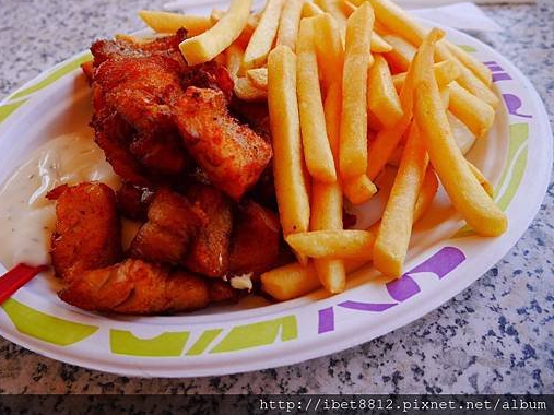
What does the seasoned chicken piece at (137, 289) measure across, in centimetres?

2.2 centimetres

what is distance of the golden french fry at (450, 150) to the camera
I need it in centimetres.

33.6 centimetres

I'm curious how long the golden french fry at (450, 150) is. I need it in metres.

0.080 metres

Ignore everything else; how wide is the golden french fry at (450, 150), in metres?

0.012 metres

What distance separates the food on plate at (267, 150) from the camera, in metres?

0.338 metres

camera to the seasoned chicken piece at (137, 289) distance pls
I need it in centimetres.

32.2 centimetres

